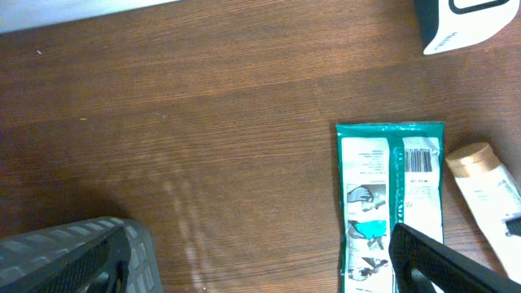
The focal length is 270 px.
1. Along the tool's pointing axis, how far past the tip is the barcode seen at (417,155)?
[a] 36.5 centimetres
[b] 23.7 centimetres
[b]
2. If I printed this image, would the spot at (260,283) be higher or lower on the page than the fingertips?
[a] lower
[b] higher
[a]
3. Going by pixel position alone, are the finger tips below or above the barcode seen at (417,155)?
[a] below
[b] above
[a]
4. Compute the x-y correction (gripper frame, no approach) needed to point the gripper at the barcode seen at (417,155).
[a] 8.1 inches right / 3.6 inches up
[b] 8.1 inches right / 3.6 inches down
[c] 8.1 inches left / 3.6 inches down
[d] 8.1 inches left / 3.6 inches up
[b]
